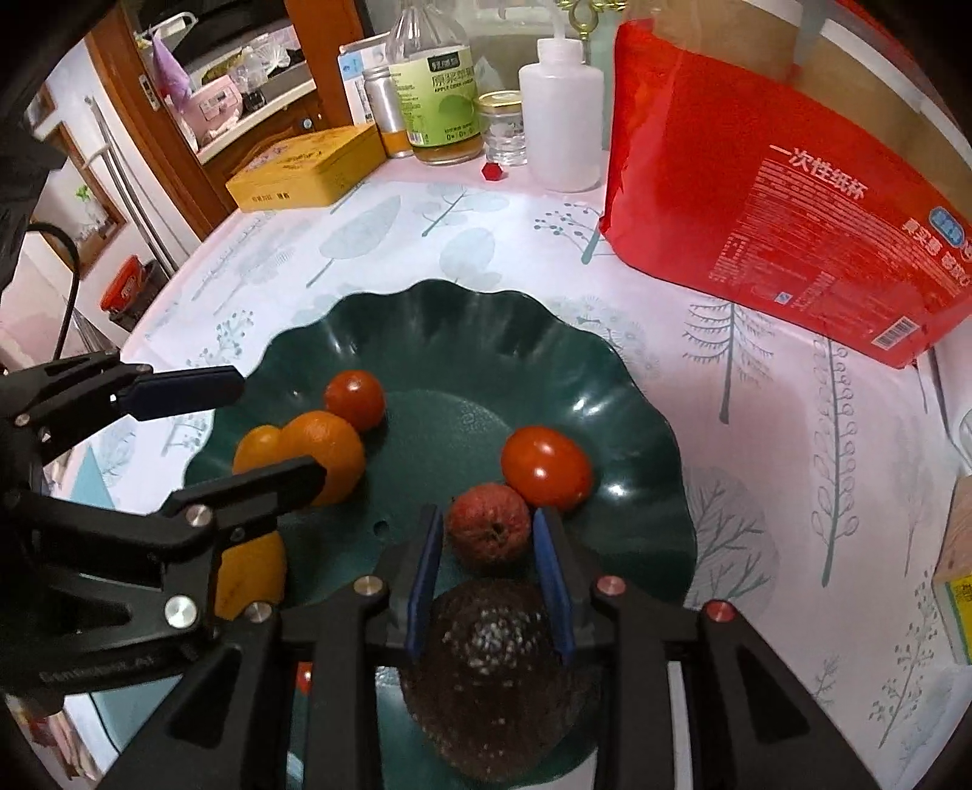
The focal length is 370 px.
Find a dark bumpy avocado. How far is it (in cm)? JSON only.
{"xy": [496, 675], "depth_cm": 7.7}
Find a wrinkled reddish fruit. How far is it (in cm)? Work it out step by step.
Position in the image: (489, 530)
Opposite edges: (474, 486), (504, 565)
Span in the image = sqrt((504 - 474)^2 + (565 - 486)^2) = 85 px
Physical span ≈ 3.0 cm
Depth = focal length * physical span / span in the image = 370 * 3.0 / 85 = 13.1 cm
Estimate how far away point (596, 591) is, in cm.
7.3
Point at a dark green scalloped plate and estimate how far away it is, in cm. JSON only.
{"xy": [462, 329], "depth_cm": 17.5}
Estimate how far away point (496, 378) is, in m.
0.170
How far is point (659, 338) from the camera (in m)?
0.181
